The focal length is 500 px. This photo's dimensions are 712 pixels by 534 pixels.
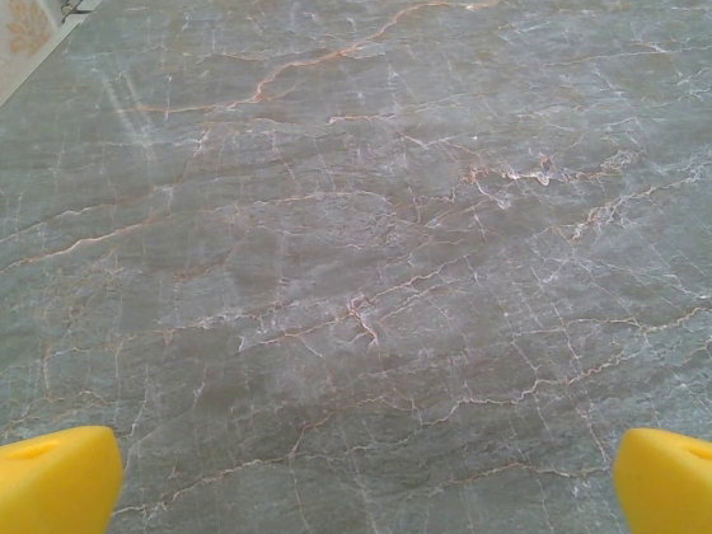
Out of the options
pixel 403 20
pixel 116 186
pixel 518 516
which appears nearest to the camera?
pixel 518 516

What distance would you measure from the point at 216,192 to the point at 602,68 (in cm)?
22.2

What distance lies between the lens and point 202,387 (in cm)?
17.4

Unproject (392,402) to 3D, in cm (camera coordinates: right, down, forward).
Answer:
(1.2, 4.5, 16.7)

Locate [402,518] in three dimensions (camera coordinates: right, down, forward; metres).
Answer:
(0.014, 0.074, 0.146)

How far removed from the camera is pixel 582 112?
255mm

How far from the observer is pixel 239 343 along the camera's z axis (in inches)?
7.25

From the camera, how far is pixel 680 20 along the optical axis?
0.994 feet

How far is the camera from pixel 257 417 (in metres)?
0.17

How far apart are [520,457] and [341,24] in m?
0.28

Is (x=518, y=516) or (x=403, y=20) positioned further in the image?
(x=403, y=20)

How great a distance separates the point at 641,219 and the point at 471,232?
0.07m

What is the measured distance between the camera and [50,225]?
8.94 inches

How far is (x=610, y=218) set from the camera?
211 millimetres

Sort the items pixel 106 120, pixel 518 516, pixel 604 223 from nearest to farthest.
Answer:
pixel 518 516 → pixel 604 223 → pixel 106 120

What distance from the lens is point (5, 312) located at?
0.653 ft

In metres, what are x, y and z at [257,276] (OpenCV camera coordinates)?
(-0.040, 0.004, 0.203)

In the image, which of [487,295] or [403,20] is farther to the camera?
[403,20]

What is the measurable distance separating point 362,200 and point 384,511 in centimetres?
12.9

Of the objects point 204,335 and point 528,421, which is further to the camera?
point 204,335

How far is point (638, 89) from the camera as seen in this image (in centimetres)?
26.4

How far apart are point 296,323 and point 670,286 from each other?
0.468 feet

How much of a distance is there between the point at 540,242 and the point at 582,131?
0.08 metres
